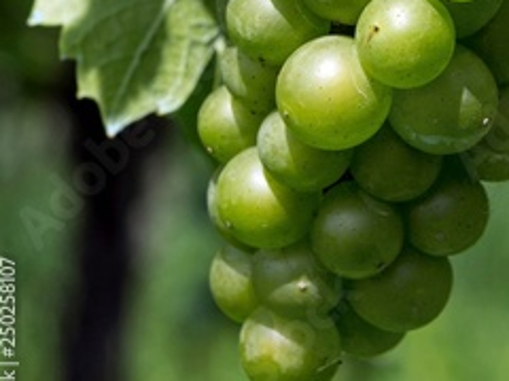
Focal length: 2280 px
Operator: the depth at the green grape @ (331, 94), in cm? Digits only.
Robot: 31.7
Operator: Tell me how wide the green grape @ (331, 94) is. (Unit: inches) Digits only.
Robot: 0.6
